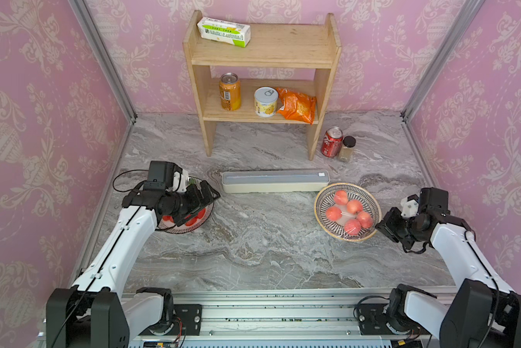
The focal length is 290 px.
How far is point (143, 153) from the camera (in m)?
1.104
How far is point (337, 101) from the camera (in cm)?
121.5
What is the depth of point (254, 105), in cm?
92.0
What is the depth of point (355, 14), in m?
0.931
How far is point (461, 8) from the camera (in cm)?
90.6
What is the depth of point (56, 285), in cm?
81.3
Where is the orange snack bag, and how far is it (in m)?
(296, 106), 0.891 m
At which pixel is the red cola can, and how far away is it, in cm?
(331, 143), 102.6 cm
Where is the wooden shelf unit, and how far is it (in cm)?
(264, 73), 110.5 cm
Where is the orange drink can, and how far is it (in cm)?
(229, 87), 86.6 cm
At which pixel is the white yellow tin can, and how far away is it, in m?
(265, 98), 0.902 m
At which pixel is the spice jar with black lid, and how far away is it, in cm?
(346, 154), 104.0 cm
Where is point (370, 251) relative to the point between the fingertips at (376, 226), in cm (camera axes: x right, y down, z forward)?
-2.0, 7.4, -0.2
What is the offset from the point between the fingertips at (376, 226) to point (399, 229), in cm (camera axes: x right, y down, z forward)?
1.2, -2.7, -11.7
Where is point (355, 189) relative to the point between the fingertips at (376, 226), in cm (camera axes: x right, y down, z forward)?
-2.7, -9.6, 9.9
